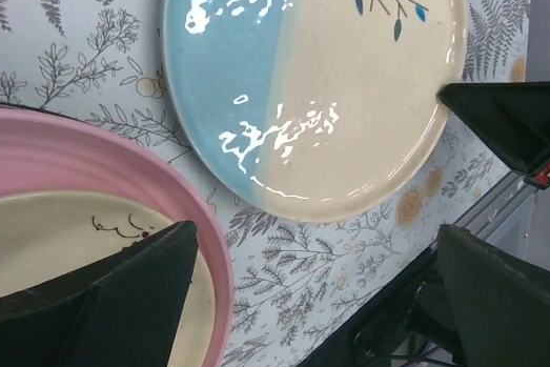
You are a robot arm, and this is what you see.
Q: If the hand keeps moving straight where it points, how far until the fingertips are level with the pink plate at [41, 153]? No need to be exact.
A: approximately 2 centimeters
Q: am i left of the pink plate at [41, 153]
Write 1 for yes and 0 for no.
A: 0
